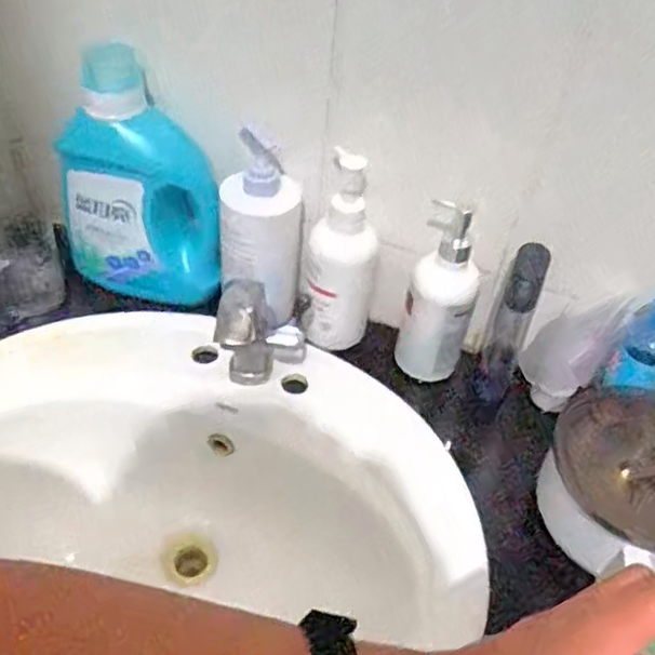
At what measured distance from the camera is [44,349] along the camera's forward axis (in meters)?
0.70

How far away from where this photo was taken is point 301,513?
669 millimetres

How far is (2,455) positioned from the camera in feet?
2.17

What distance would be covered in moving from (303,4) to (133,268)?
0.37 meters

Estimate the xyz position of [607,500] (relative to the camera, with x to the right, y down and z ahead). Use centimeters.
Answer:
(24.5, 15.2, 59.8)

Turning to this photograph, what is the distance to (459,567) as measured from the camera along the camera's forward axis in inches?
22.60

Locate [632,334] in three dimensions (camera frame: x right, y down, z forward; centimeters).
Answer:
(28.9, 0.7, 64.8)

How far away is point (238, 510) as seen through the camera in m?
0.68

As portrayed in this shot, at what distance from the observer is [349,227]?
25.81 inches

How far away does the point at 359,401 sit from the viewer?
681 millimetres

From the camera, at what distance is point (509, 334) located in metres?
0.69

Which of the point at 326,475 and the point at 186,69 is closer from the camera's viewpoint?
the point at 326,475

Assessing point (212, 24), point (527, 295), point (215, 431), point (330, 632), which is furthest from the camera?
point (212, 24)

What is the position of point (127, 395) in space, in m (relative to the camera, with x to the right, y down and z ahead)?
(-0.203, 0.069, 0.694)

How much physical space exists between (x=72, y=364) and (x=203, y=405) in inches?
5.57

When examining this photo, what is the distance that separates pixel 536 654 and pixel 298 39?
767 millimetres

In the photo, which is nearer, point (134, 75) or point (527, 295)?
point (527, 295)

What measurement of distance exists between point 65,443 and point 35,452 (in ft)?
0.09

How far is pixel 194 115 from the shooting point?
0.89 m

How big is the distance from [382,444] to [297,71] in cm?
52.7

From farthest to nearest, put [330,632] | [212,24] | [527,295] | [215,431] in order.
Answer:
[212,24] → [215,431] → [527,295] → [330,632]

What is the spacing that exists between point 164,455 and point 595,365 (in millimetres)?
433

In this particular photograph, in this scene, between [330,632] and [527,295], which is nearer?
[330,632]
